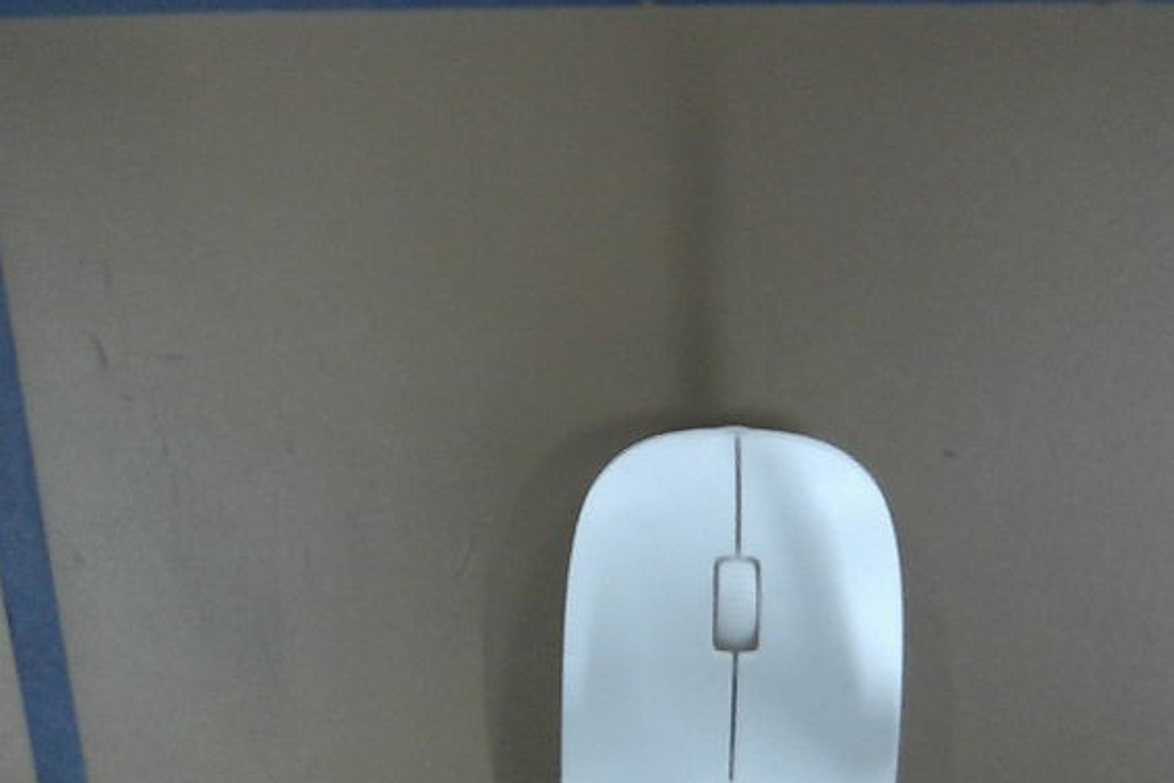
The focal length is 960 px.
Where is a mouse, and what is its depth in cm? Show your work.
Location: (736, 601)
Edges: (561, 706), (899, 711)
Size in pixels = √((899 − 561)² + (711 − 706)²) = 338 px
Physical size ≈ 6.0 cm
Distance = focal length × physical size / size in pixels = 960 × 6.0 / 338 = 17.0 cm
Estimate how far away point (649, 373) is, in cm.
17.5
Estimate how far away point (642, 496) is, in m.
0.165
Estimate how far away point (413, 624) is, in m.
0.187
